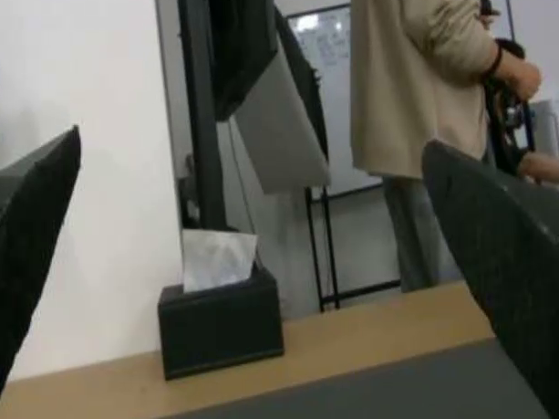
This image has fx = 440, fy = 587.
<question>What is the real-world size of the tissue box seen at <226, 326> at its longest? No need to be exact.</question>
<answer>roughly 0.19 m</answer>
